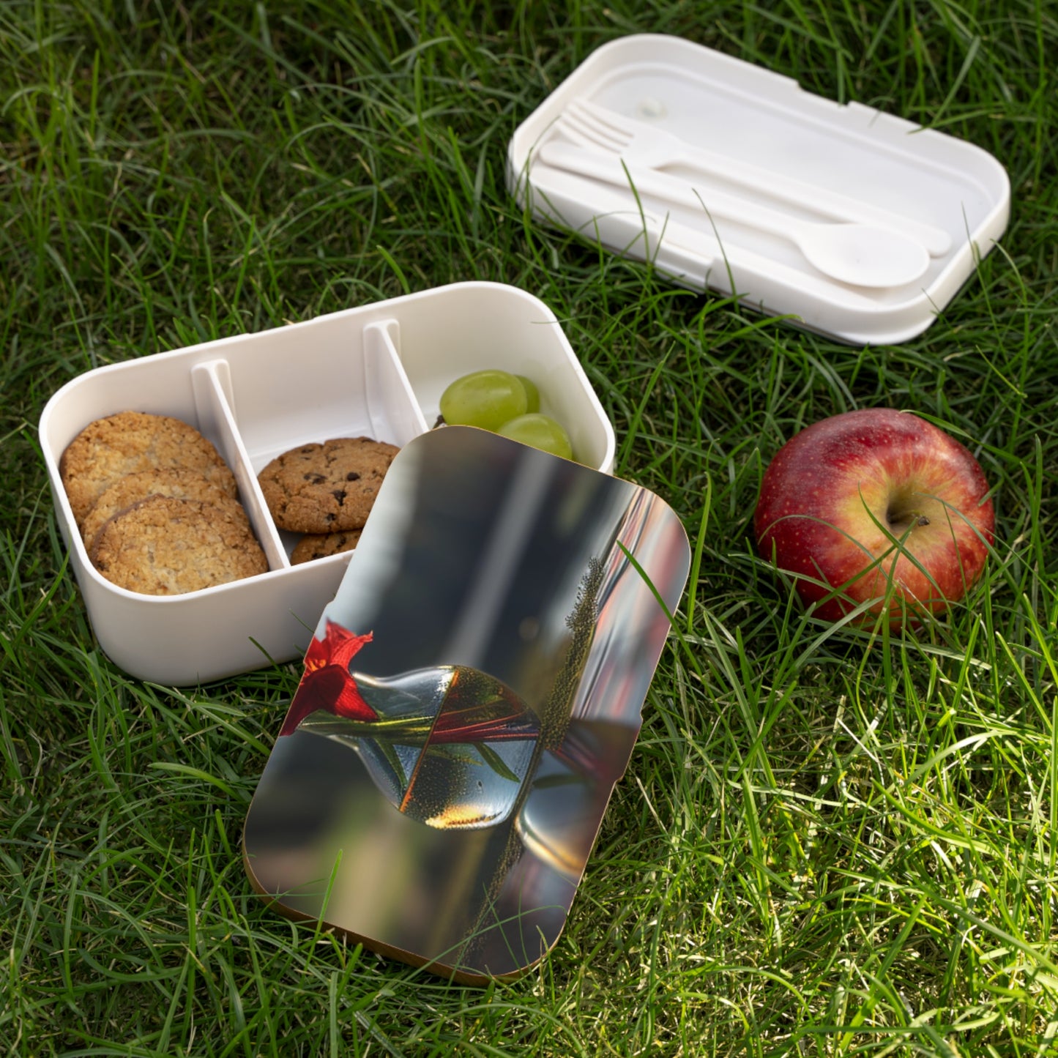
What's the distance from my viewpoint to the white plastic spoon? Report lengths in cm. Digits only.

68

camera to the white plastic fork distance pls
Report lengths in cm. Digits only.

71

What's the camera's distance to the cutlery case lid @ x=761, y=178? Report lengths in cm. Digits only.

70

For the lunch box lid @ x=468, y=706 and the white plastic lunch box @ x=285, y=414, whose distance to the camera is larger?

white plastic lunch box

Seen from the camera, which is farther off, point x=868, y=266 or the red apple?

point x=868, y=266

